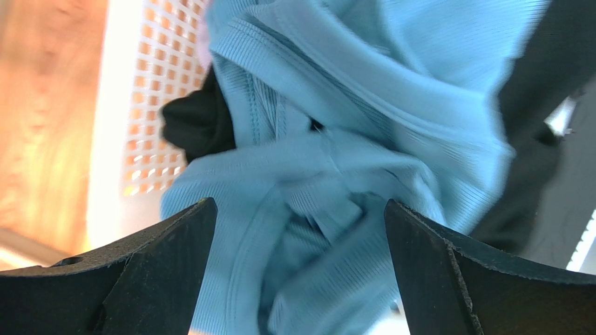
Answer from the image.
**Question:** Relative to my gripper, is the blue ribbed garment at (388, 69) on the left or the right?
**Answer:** right

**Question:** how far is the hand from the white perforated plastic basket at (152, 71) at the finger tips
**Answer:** 5.4 in

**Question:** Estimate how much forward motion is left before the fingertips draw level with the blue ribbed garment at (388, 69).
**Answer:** 0.7 in

